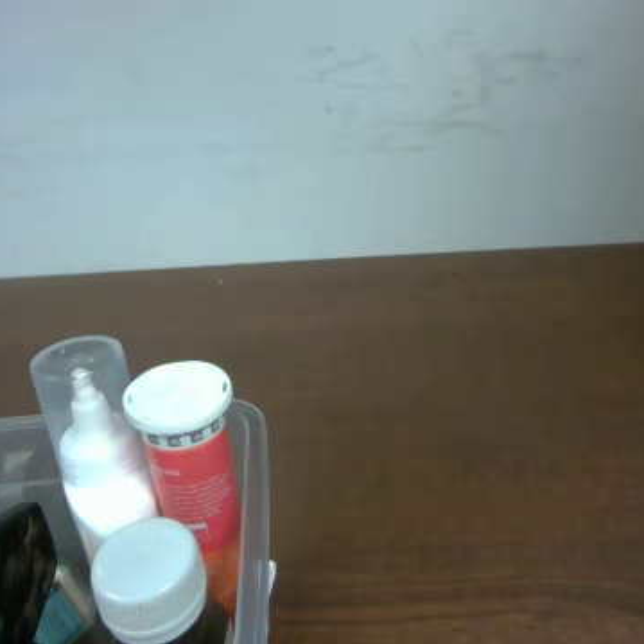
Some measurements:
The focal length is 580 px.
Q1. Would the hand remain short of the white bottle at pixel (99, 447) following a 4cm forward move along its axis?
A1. Yes

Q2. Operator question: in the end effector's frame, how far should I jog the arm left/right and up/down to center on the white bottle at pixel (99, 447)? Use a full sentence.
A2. Aligning the claw with the white bottle at pixel (99, 447) in the gripper's own frame takes 0.079m to the left and 0.050m down.

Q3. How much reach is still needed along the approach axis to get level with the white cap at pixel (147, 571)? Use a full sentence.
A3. The fingertips would draw level with the white cap at pixel (147, 571) after a forward move of 0.043m.

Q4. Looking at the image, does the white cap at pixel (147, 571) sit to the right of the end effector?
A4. No

